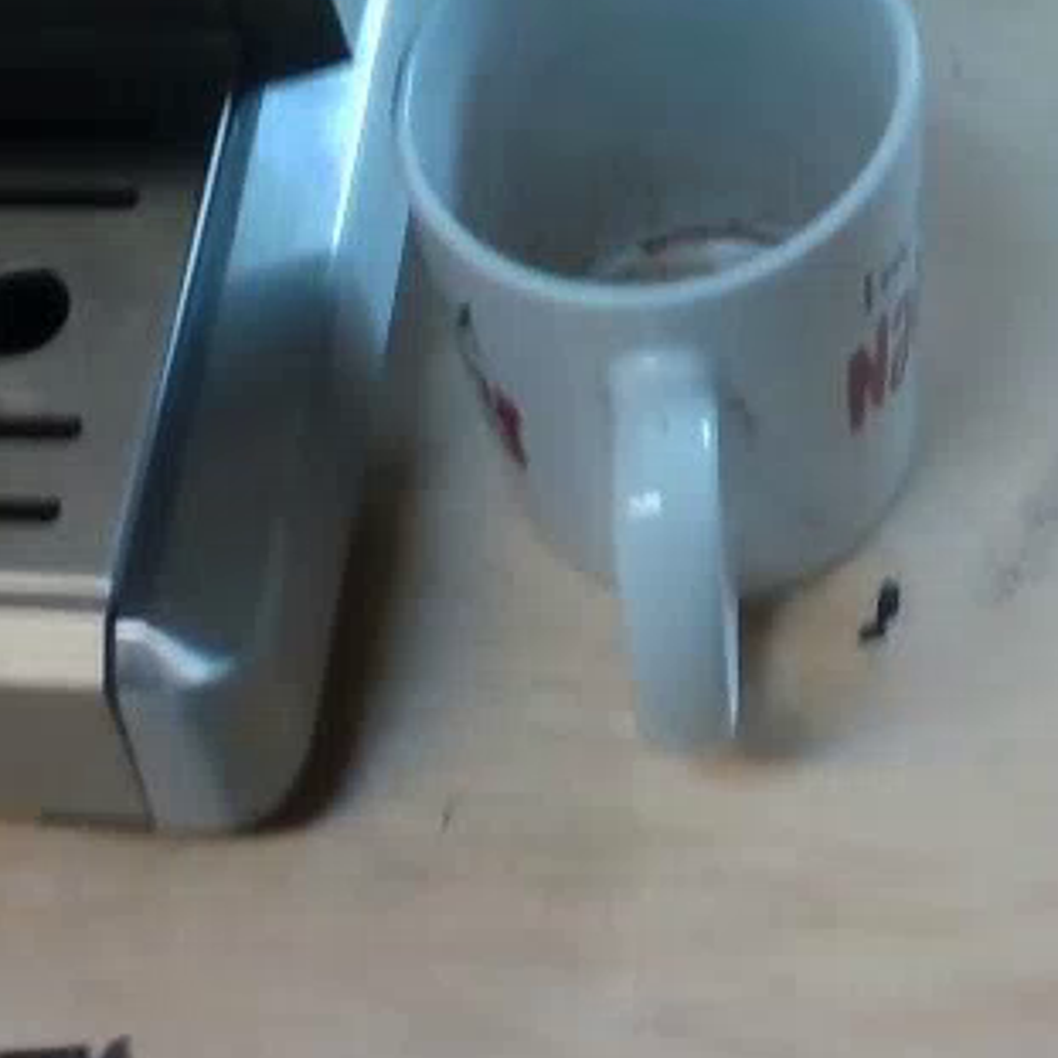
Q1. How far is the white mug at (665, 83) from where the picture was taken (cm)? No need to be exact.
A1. 37 cm from the camera.

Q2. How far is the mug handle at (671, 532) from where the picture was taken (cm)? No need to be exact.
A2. 31 cm from the camera.

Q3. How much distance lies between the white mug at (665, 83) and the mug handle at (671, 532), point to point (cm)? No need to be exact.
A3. approx 10 cm

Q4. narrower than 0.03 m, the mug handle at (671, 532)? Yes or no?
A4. yes

